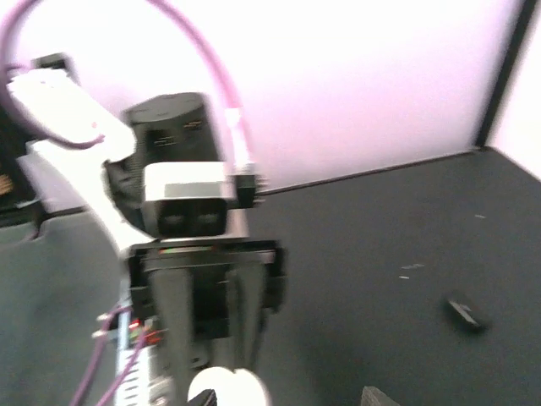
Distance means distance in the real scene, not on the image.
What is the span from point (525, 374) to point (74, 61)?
79.4 cm

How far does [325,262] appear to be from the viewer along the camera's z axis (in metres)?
0.612

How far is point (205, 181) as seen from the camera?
0.186 m

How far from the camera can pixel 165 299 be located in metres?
0.203

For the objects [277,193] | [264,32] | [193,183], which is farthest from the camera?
[277,193]

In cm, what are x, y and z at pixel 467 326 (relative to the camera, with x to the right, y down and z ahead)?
(27.5, 17.1, 49.8)

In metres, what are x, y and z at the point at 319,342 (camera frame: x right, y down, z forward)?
(0.067, 0.192, 0.500)

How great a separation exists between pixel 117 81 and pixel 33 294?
14.87 inches

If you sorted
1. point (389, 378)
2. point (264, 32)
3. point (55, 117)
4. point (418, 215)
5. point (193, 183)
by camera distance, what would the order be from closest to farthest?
1. point (193, 183)
2. point (55, 117)
3. point (389, 378)
4. point (264, 32)
5. point (418, 215)

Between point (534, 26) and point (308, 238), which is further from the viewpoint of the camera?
point (534, 26)

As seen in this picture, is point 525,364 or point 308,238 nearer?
point 525,364

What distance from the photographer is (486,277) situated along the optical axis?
568 mm

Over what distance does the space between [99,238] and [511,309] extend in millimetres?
696

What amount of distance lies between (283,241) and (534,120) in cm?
61.0

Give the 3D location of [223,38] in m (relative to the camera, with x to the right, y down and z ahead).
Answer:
(-0.080, -0.283, 0.632)

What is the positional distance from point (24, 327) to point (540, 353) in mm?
725

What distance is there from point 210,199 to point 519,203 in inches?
28.76

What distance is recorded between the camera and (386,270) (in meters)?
0.592

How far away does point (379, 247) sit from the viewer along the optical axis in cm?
63.0

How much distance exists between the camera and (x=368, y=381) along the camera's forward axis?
0.456 metres

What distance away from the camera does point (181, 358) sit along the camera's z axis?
0.622 ft

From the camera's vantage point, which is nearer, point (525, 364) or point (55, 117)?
point (55, 117)

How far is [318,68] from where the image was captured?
2.320 ft
